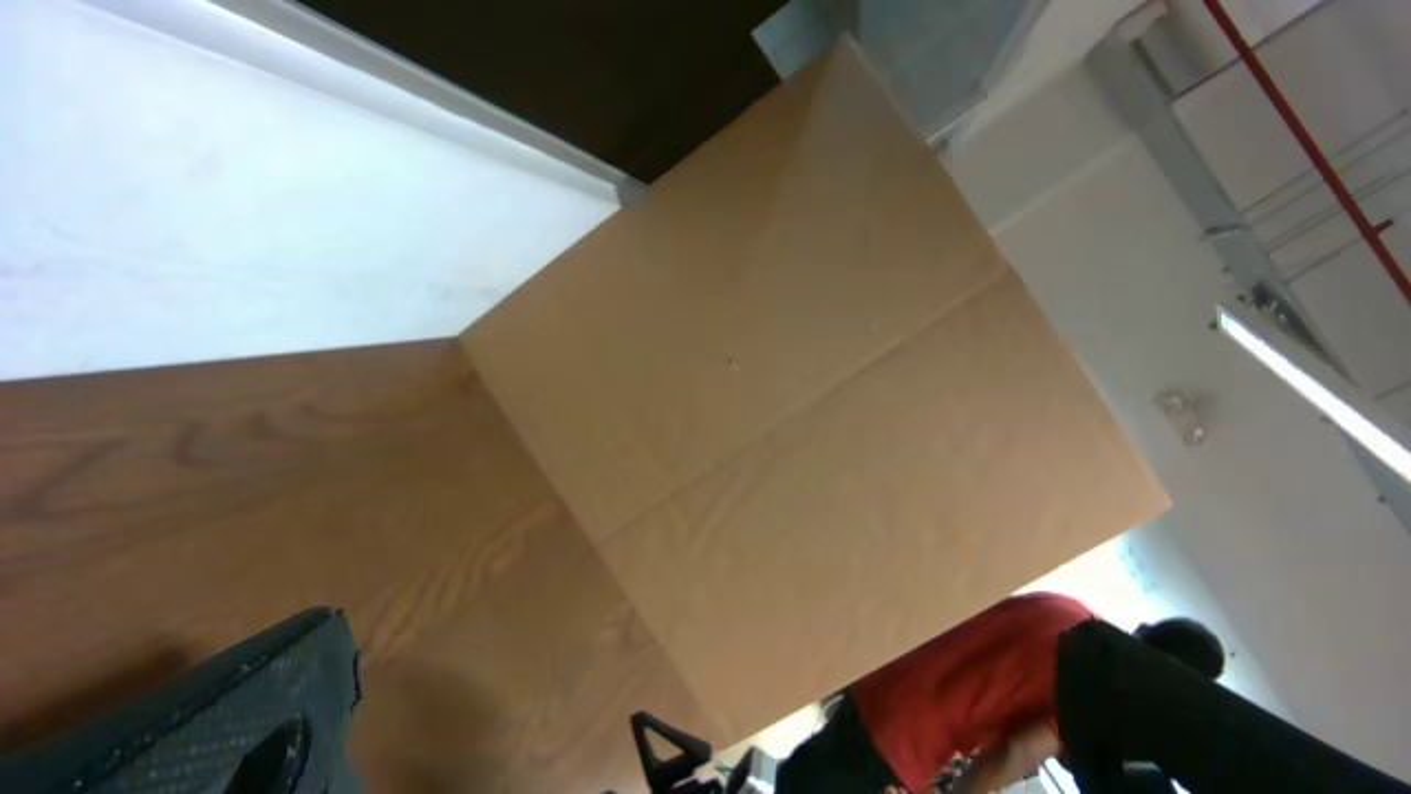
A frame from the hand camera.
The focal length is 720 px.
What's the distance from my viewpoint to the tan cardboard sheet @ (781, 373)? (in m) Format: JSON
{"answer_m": 1.095}
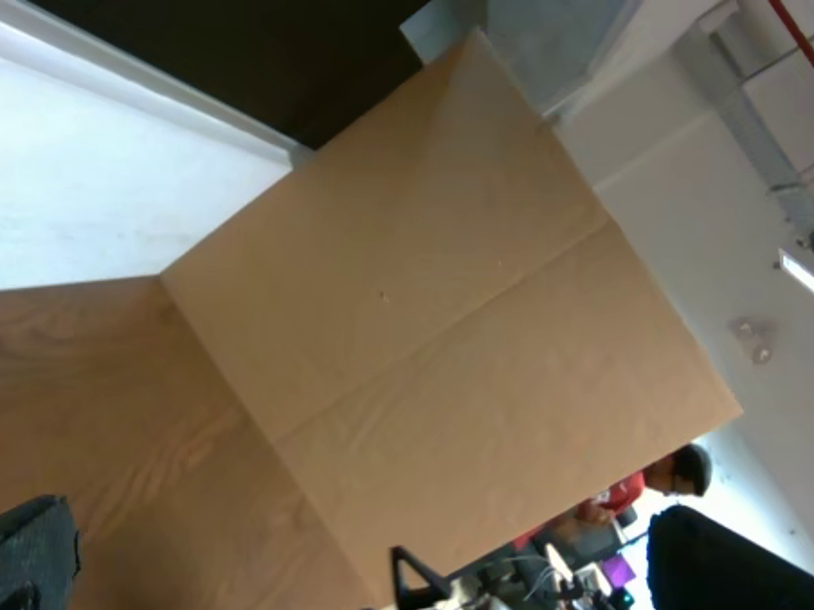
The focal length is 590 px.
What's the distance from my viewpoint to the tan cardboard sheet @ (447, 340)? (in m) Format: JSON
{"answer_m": 1.095}
